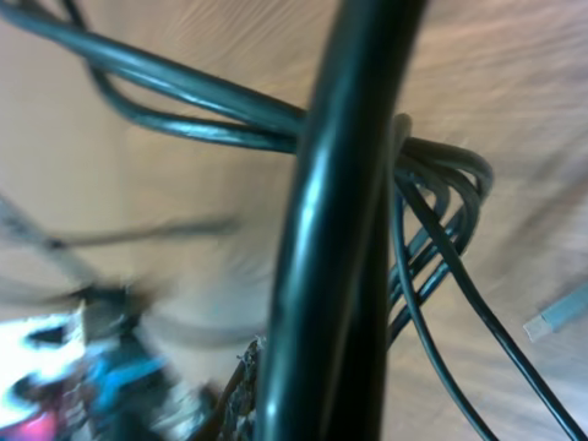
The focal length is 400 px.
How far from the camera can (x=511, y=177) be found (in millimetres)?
182

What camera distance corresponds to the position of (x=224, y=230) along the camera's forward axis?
17.54 inches

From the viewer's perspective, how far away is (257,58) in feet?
1.157

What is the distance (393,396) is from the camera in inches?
10.11

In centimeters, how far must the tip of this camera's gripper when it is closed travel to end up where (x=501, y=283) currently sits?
13.8

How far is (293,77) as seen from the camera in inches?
12.27

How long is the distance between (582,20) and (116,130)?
82.5cm

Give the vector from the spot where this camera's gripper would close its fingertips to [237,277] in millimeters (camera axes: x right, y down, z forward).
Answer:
(-61, 27, 338)

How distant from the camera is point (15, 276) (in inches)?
29.30

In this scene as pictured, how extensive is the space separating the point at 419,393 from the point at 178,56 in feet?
1.587

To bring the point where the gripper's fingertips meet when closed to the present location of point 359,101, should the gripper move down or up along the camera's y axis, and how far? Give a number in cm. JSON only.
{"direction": "up", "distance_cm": 4.9}

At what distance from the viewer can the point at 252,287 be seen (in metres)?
0.405

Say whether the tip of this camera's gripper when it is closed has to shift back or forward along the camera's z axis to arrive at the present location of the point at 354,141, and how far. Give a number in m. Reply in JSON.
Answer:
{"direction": "back", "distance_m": 0.048}

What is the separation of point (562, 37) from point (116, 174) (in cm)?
81.8

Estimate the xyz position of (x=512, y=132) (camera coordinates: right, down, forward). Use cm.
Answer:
(9.9, -4.0, 17.9)

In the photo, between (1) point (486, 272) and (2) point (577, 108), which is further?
(1) point (486, 272)

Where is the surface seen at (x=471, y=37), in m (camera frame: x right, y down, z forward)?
(0.085, -0.088, 0.190)

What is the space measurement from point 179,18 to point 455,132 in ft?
1.421

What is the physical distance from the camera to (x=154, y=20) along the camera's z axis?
58.5cm

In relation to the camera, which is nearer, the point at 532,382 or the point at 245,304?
the point at 532,382

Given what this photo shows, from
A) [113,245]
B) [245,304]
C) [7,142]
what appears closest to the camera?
[245,304]

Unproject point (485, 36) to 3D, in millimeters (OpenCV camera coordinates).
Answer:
(90, -86, 184)

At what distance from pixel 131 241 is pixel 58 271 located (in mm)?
148

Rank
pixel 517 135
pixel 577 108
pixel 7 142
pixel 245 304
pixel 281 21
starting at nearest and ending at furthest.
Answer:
pixel 577 108, pixel 517 135, pixel 281 21, pixel 245 304, pixel 7 142

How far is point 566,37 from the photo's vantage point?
0.158 meters

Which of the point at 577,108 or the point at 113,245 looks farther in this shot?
the point at 113,245

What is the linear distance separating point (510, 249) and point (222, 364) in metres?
0.395
